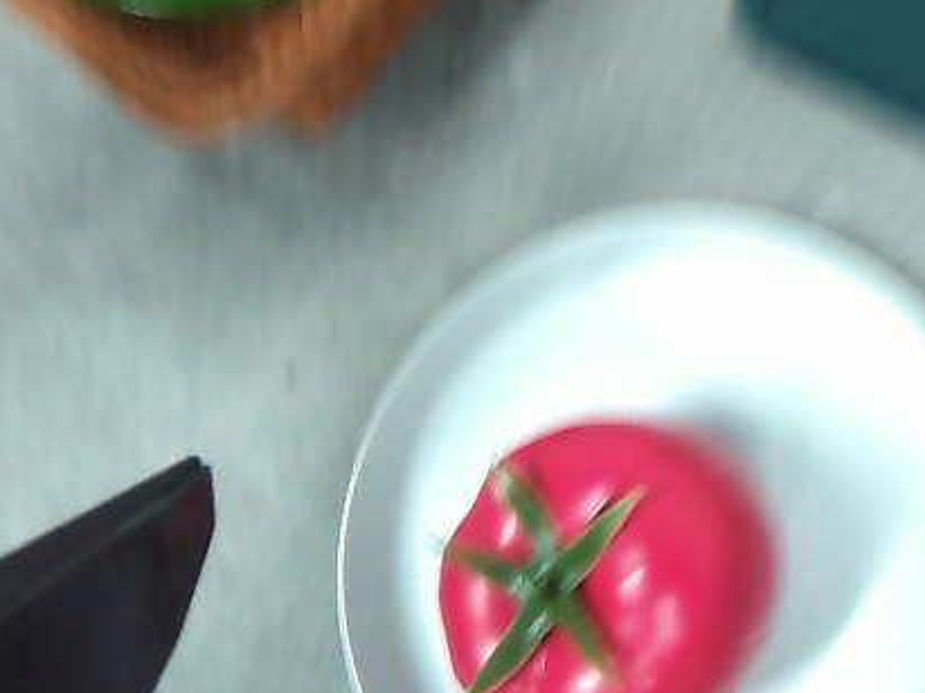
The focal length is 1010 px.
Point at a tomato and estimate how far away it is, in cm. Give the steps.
Position in the image: (608, 568)
Opposite edges: (465, 521), (758, 642)
Span in pixels = sqrt((758 - 465)**2 + (642 - 521)**2) = 317 px
Physical span ~ 7.2 cm
Distance = focal length * physical span / span in pixels = 1010 * 7.2 / 317 = 22.9 cm
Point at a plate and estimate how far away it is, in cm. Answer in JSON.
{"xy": [743, 325], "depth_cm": 29.4}
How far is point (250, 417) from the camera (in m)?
0.34
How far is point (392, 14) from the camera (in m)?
0.36
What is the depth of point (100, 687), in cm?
10.0
